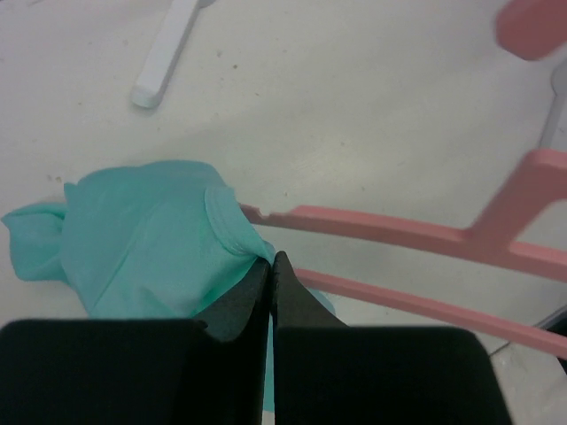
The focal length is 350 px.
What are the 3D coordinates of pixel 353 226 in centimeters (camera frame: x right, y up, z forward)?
(3.1, -0.5, 16.5)

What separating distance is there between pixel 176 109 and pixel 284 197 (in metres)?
0.18

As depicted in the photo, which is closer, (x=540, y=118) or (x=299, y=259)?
(x=299, y=259)

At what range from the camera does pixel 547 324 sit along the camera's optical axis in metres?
0.46

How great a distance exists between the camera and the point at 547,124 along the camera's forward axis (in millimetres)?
488

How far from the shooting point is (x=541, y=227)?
47.3cm

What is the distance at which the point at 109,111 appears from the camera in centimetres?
43.4

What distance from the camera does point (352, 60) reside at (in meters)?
0.47

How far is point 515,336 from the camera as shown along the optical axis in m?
0.22

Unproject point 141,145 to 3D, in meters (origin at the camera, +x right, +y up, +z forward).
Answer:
(-0.186, 0.088, 0.433)

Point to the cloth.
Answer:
[146, 239]

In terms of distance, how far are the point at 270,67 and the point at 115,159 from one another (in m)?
0.23

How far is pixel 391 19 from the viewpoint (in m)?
0.49

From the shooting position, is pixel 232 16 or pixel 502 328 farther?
pixel 232 16

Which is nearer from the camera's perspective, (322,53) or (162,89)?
(162,89)

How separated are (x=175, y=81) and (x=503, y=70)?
0.46 metres

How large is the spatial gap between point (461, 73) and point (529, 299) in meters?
0.33

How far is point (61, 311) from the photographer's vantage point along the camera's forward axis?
403 millimetres
